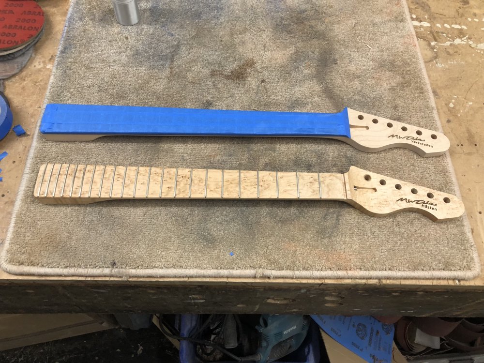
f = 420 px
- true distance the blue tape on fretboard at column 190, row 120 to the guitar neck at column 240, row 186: 137 millimetres
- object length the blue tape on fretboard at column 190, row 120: 477 millimetres
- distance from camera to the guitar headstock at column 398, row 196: 613 millimetres
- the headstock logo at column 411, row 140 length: 70 millimetres
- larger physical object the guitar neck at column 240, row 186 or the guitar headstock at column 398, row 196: the guitar neck
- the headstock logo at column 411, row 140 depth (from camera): 657 millimetres
